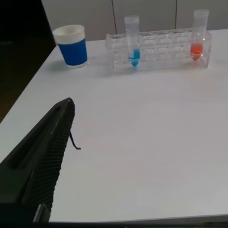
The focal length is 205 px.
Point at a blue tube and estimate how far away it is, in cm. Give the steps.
Position in the image: (134, 41)
Edges: (131, 16), (132, 65)
Apparent span = √((132 - 131)² + (65 - 16)²) = 49 px
True span ≈ 10.6 cm
Distance from the camera = focal length · true span / apparent span = 205 · 10.6 / 49 = 44.3 cm
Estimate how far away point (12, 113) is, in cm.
41.3
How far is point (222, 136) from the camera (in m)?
0.322
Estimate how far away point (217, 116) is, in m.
0.359
